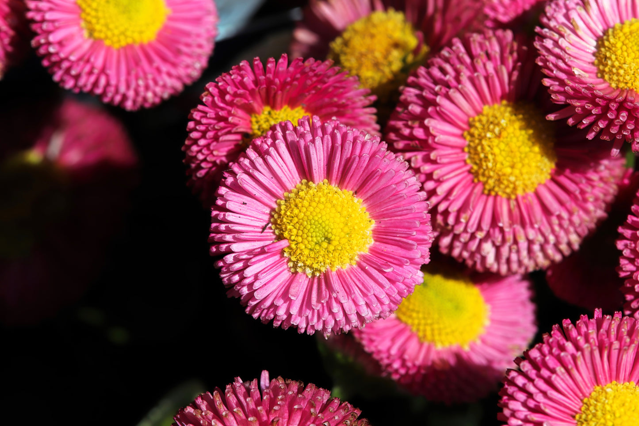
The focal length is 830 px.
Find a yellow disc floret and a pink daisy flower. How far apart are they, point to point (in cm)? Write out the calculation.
Yellow disc floret: at (322, 227), depth: about 13.5 cm
Pink daisy flower: at (498, 159), depth: about 14.7 cm
Offset in the image plane: about 3.3 cm
Depth offset = 14.7 - 13.5 = 1.2 cm
Total distance = sqrt(offset in the image plane^2 + depth offset^2) = sqrt(3.3^2 + 1.2^2) = 3.5 cm
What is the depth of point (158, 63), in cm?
15.5
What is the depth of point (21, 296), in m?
0.195
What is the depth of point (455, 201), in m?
0.147
